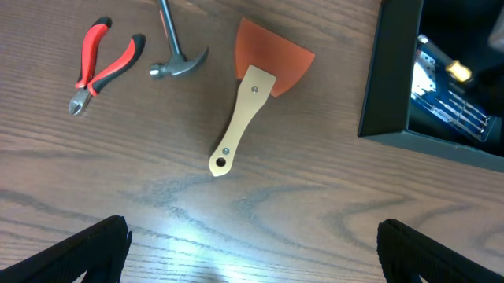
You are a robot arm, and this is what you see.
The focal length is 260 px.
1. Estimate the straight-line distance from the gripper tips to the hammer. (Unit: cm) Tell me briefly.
Around 23 cm, I'd say.
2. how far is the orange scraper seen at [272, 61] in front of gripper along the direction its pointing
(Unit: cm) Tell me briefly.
Around 24 cm to go.
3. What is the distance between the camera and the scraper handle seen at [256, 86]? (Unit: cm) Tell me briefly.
I'd estimate 28 cm.
